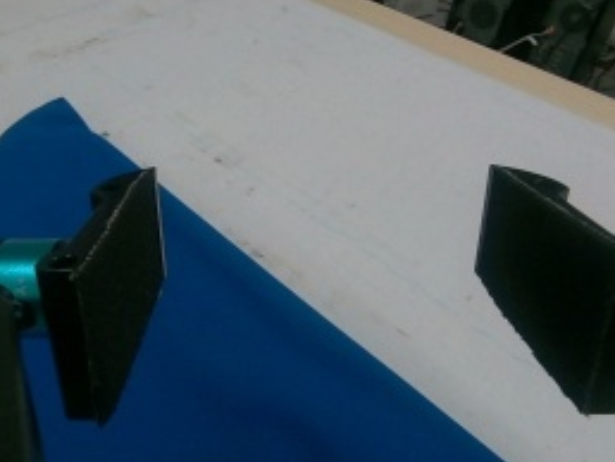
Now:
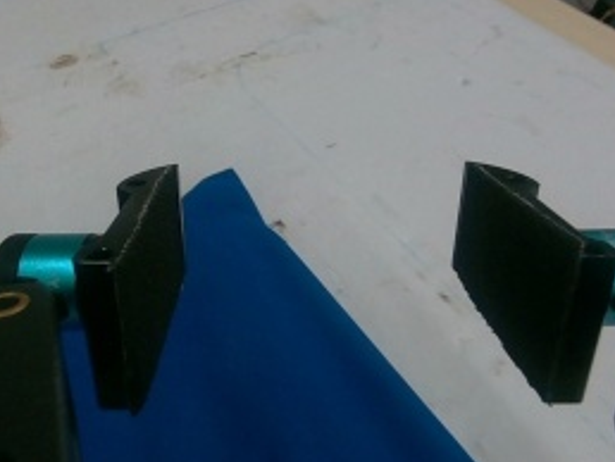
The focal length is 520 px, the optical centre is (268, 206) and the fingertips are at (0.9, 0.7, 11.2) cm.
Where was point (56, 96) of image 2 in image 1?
out of view
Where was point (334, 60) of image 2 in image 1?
[158, 38]
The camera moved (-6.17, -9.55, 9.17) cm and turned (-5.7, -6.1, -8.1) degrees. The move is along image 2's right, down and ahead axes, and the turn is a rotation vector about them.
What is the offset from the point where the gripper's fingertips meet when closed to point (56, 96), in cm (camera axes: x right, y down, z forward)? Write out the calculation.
Same point in image 1: out of view, so can't triangulate
Estimated depth ≈ 27.7 cm
Right of the camera = (x - centre x) · depth / focal length = (56 - 268) · 27.7 / 520 = -11.3 cm
Down from the camera = (y - centre y) · depth / focal length = (96 - 206) · 27.7 / 520 = -5.9 cm
Offset = (right, down, depth) - fingertips = (-11.3, -5.9, 27.7) - (0.9, 0.7, 11.2) = (-12.2, -6.6, 16.5) cm
Between the fingers? no
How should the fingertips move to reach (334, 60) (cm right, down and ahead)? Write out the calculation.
Same point in image 1: (158, 38)
Lens distortion: small
Corrected for the turn = (158, 38) rotated by (5.7, 6.1, 8.1) degrees = (240, -29)
Parallax in x = 240 - 334 = -94 px
Pixels from centre = 240 - 268 = -28 px
Depth = (focal length · move right - pixels from centre · move ahead) / parallax = (520 · (-6.17) - (-28) · 9.17) / (-94) = (-3208.4 - (-256.76)) / (-94) = -2951.64 / (-94) = 31.4 cm
Right of the camera = (x - centre x) · depth / focal length = (334 - 268) · 31.4 / 520 = 4.0 cm
Down from the camera = (y - centre y) · depth / focal length = (60 - 206) · 31.4 / 520 = -8.8 cm
Offset = (right, down, depth) - fingertips = (4.0, -8.8, 31.4) - (0.9, 0.7, 11.2) = (3.1, -9.5, 20.2) cm
Between the fingers? no
